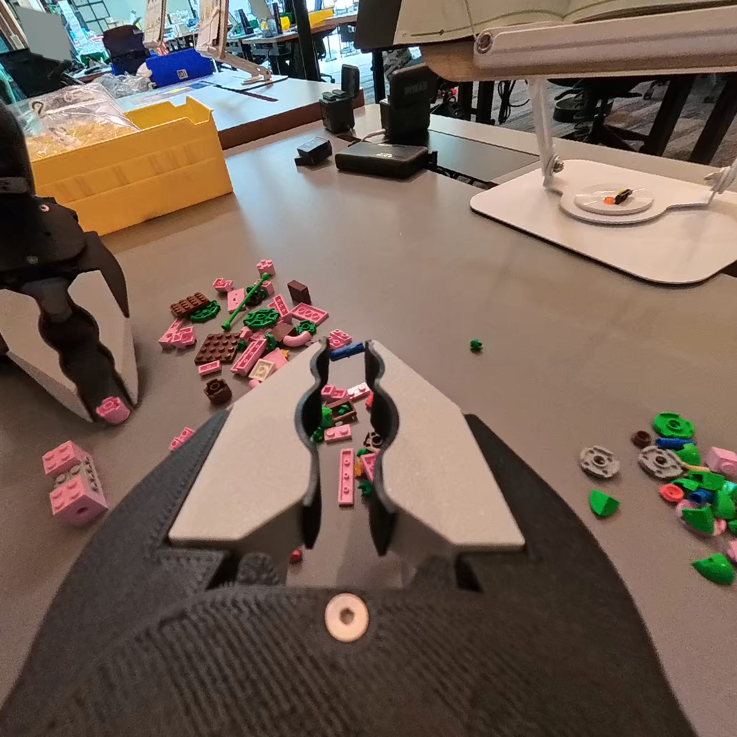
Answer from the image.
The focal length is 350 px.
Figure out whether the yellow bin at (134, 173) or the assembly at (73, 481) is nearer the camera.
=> assembly
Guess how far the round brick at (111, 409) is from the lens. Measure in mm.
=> 230
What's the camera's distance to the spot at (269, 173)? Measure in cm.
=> 57.4
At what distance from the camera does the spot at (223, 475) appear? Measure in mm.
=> 74
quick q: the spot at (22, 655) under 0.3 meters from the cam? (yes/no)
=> yes
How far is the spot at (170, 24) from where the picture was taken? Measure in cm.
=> 425.3
